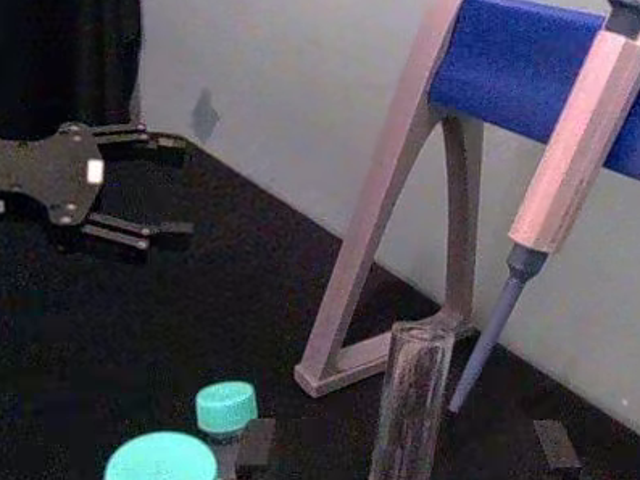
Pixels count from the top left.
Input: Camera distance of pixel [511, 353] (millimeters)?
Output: 502 millimeters
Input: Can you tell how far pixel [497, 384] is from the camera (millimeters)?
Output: 464 millimeters
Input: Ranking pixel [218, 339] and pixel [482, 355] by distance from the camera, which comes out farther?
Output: pixel [218, 339]
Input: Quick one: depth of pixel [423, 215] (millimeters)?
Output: 569 millimeters
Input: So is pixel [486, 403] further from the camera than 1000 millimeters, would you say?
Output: no
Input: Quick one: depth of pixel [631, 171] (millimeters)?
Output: 279 millimeters
